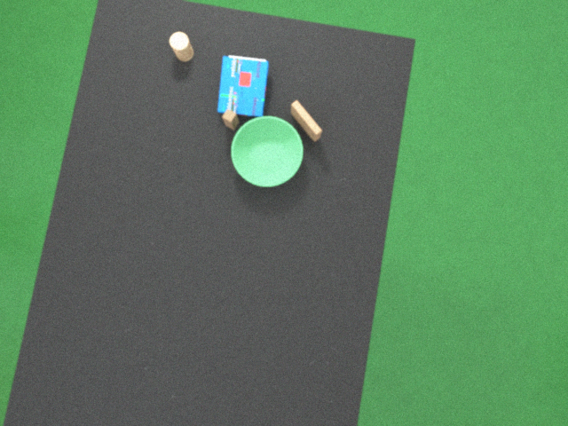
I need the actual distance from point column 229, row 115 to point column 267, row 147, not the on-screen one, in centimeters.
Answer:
9.8
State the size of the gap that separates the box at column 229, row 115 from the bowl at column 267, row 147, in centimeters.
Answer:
1.7
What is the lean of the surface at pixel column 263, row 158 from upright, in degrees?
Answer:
90
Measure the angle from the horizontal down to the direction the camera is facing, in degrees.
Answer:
84
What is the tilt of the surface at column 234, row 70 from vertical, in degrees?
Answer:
78
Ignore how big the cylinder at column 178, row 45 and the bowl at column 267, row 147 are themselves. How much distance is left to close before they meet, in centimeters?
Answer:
18.4
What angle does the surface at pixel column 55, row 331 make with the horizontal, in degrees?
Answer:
0
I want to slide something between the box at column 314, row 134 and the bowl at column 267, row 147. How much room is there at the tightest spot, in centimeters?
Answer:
2.2
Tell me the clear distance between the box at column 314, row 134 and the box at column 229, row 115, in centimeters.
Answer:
10.4
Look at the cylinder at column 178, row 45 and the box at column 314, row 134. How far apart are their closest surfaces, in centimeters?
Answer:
22.8
